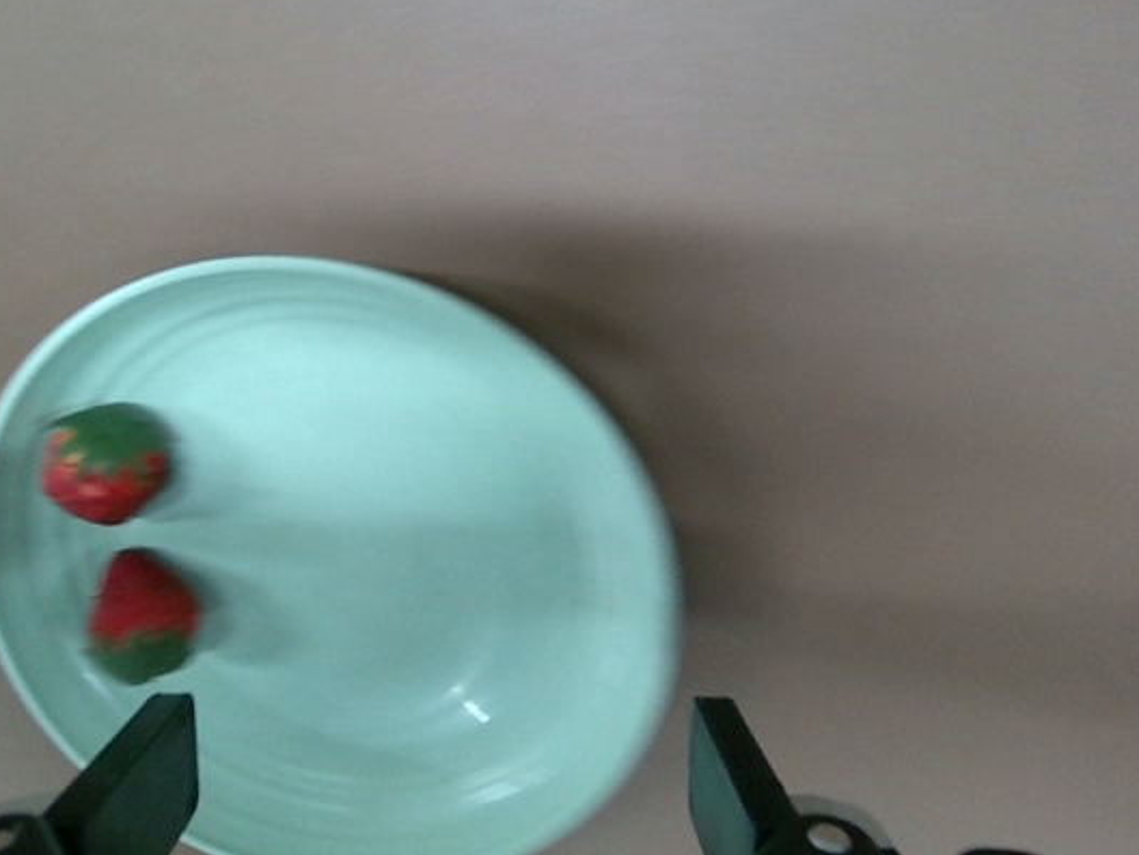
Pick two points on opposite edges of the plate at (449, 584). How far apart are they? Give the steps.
Actual size ~ 19.9 cm
Opposite edges: (27, 359), (622, 778)
Apparent size = sqrt((622 - 27)**2 + (778 - 359)**2) = 728 px
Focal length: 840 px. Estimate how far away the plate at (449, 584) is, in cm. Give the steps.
Distance = focal length * actual size / apparent size = 840 * 19.9 / 728 = 23.0 cm
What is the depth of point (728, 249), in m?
0.215
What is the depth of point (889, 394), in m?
0.222
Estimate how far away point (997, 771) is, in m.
0.255
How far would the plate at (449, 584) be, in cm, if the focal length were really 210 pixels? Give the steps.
Distance = focal length * actual size / apparent size = 210 * 19.9 / 728 = 5.7 cm
